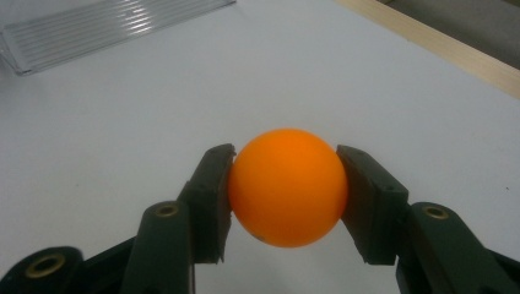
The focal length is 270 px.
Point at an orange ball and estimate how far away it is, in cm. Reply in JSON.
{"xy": [287, 190], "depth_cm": 7.4}
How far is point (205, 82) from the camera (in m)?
0.251
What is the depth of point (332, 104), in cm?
24.3
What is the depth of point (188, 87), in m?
0.246
